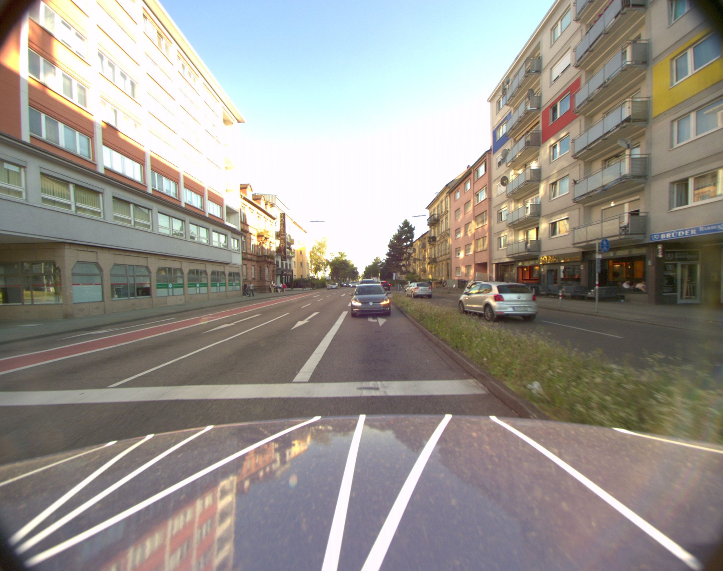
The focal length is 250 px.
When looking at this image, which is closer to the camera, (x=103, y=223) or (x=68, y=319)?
(x=68, y=319)

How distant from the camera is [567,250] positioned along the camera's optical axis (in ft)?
57.9

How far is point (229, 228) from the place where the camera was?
28.3 metres

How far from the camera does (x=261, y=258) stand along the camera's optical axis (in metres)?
37.6

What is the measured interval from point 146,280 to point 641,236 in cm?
3006

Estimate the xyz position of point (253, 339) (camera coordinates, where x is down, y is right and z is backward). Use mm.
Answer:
(1629, -3514, -8159)

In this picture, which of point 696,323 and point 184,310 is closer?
point 696,323

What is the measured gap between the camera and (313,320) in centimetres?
1161

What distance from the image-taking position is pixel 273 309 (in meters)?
17.0

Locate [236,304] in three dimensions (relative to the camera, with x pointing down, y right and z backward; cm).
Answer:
(146, -1164, -2343)

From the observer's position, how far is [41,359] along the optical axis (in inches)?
265

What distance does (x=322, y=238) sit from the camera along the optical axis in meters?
69.1

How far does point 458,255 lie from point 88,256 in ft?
127

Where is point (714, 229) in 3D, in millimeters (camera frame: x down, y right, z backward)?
(-2332, 13981, -10093)

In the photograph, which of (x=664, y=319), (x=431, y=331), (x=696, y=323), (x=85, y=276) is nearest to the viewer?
(x=431, y=331)

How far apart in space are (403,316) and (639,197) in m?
14.3

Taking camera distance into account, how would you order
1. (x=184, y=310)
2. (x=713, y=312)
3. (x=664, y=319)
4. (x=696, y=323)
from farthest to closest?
(x=184, y=310) > (x=713, y=312) > (x=664, y=319) > (x=696, y=323)

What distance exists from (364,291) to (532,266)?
18.9 metres

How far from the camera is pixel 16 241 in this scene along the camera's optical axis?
11804 millimetres

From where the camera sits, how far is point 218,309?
744 inches

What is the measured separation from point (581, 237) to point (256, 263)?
36.1 meters

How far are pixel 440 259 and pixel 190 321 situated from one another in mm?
40109

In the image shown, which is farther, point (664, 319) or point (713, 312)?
point (713, 312)
